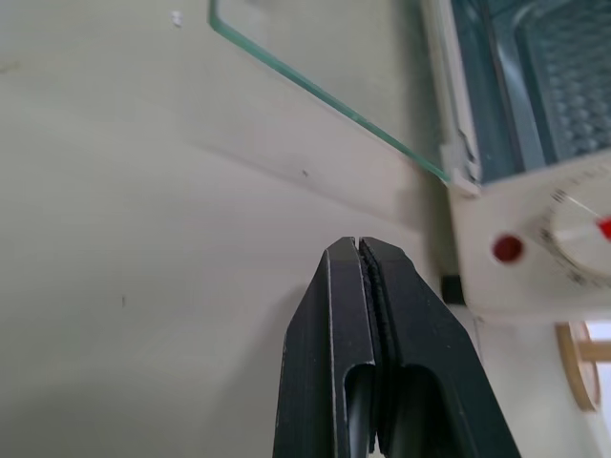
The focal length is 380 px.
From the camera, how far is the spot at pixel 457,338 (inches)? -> Close to 2.5 in.
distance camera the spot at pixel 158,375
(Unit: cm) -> It's about 9.0 cm away.
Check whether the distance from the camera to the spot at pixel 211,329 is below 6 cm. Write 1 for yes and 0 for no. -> 0
